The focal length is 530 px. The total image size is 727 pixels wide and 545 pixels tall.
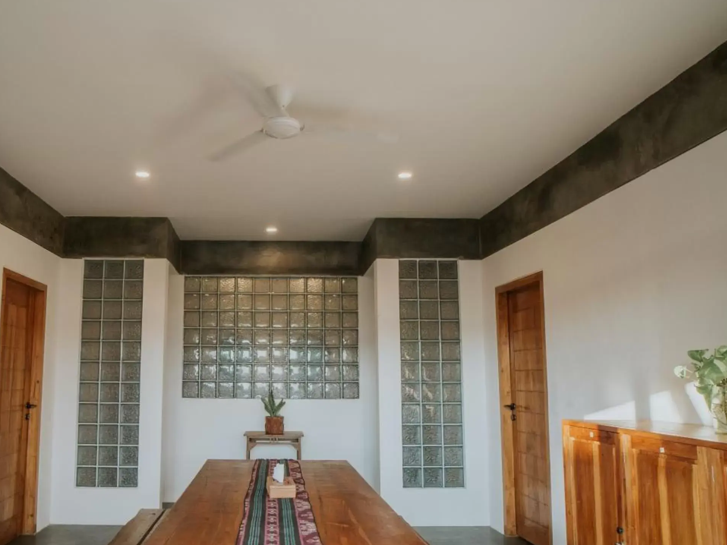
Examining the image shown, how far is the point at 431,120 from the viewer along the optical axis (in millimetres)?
3207

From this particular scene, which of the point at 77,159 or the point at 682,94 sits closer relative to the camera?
the point at 682,94

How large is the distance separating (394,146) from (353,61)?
40.6 inches

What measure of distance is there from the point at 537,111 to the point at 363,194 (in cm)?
162

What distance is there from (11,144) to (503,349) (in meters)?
4.16

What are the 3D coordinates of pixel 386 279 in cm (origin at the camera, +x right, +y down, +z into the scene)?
(19, 8, 511)

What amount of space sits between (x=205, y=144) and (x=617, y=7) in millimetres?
2233

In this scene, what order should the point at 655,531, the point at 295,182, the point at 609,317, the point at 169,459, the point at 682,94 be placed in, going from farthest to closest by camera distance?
the point at 169,459, the point at 295,182, the point at 609,317, the point at 682,94, the point at 655,531

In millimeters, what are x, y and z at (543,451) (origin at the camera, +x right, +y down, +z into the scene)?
(1352, 1382, 4238)

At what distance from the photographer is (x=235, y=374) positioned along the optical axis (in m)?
5.58

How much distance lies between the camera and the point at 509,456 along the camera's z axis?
4.74 m

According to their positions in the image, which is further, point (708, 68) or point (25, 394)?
point (25, 394)

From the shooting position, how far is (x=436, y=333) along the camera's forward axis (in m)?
5.14

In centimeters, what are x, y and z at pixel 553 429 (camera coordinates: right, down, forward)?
(133, 113, 397)

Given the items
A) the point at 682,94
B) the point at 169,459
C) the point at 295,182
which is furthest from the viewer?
the point at 169,459

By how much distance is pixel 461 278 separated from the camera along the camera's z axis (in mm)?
5284

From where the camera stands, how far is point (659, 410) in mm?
2956

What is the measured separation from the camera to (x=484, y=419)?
16.6 ft

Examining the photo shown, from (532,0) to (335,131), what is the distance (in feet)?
4.30

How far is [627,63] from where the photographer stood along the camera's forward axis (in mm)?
2753

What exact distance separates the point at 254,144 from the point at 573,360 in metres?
2.54

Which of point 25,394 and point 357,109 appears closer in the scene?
point 357,109

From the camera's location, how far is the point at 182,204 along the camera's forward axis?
451 cm
